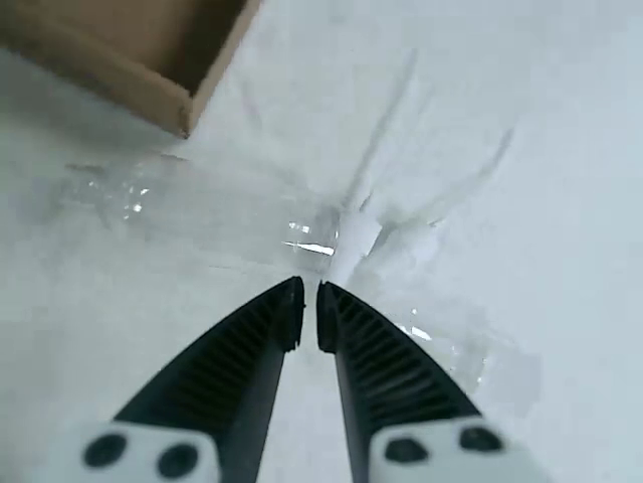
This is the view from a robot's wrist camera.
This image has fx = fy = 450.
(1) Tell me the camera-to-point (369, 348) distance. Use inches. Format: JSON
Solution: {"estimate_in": 4.3}
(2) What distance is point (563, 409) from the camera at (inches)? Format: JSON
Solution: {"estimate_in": 11.4}
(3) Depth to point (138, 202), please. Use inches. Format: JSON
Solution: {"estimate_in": 8.8}
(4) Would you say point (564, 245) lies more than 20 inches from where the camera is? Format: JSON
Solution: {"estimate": false}
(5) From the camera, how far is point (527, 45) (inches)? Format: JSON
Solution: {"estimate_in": 12.7}
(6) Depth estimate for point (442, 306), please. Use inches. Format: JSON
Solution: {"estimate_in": 10.6}
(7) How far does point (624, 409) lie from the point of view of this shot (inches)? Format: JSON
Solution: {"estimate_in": 12.2}
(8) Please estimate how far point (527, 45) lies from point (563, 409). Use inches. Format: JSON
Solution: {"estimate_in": 9.8}
